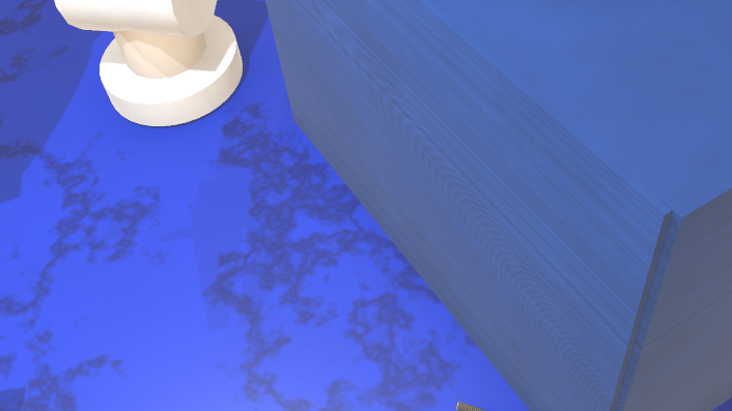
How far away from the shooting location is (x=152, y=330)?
58.6cm

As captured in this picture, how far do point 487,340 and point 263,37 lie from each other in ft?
1.262

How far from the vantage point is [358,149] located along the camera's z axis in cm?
57.8

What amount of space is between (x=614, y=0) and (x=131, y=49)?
436mm

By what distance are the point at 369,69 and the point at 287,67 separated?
0.560 feet

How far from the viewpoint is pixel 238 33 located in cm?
78.2

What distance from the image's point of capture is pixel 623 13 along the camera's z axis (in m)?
0.362

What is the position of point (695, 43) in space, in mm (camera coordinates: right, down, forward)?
(134, -66, 346)

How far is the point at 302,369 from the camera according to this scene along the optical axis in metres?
0.556

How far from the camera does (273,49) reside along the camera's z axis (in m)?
0.763

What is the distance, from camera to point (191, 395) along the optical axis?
1.808 ft

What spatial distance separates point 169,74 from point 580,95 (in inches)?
17.57

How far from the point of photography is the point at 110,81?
705 mm

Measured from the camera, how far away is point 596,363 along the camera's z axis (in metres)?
0.403

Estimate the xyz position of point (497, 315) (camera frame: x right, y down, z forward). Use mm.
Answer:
(76, 64, 492)

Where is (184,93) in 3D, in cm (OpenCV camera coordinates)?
(-15.2, -9.3, 68.8)
